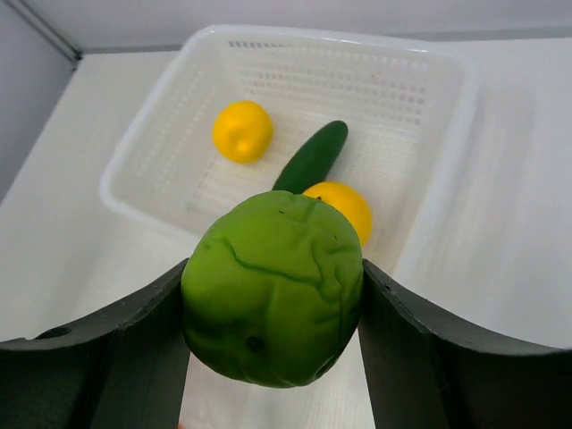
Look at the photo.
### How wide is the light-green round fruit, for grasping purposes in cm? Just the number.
5.9

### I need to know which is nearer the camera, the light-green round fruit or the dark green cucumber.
light-green round fruit

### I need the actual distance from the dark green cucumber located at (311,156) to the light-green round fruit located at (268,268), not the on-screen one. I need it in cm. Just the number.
28.8

